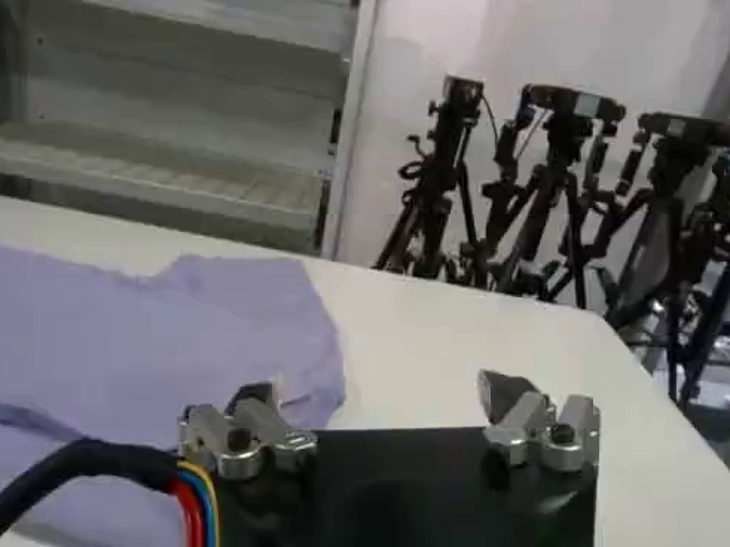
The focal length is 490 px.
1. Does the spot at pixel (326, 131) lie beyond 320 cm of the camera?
Nope.
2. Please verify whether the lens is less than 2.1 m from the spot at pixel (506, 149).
Yep.
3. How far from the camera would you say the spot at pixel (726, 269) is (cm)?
117.5 cm.
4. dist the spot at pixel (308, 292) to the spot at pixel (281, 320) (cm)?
7.5 cm.
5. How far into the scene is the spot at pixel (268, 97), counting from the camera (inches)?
51.9 in.
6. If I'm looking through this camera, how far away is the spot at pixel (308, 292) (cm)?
57.5 cm.
